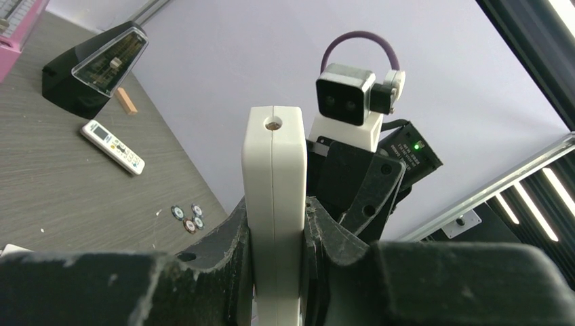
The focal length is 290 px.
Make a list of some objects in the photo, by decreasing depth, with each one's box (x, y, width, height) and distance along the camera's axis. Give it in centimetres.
white object: [441, 210, 41, 29], 94.6 cm
wooden block: [116, 88, 22, 27], 72.9 cm
small round metal disc: [183, 218, 14, 16], 67.4 cm
white remote control: [81, 120, 64, 55], 54.6 cm
white object: [309, 111, 74, 41], 24.2 cm
white object: [242, 106, 65, 220], 8.5 cm

